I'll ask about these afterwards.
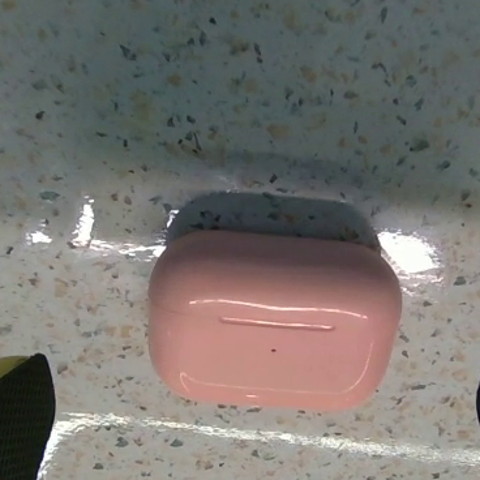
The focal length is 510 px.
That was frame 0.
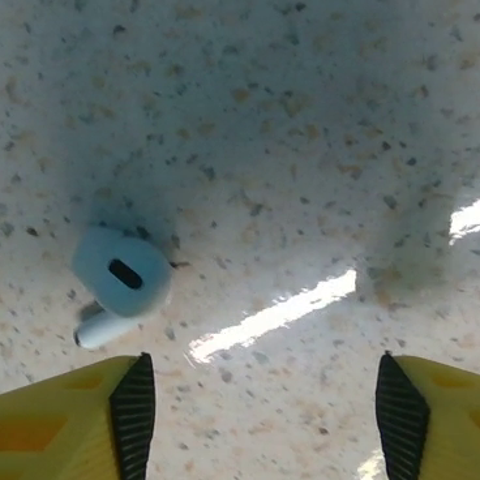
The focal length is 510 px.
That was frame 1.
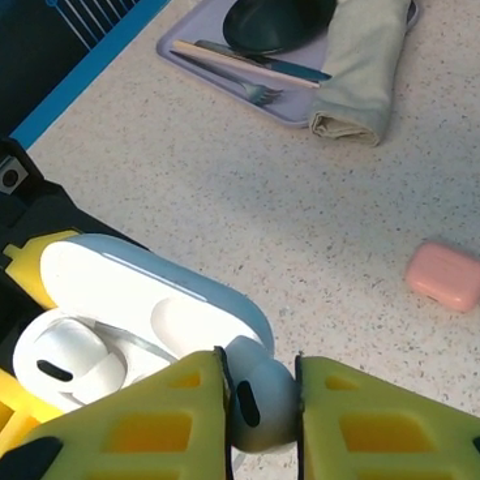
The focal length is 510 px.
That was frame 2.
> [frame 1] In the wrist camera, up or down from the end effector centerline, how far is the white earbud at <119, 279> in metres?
Up 0.014m.
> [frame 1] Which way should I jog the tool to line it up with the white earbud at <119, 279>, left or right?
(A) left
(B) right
(A)
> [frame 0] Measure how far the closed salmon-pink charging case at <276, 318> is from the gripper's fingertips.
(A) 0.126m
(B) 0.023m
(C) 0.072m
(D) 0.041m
(B)
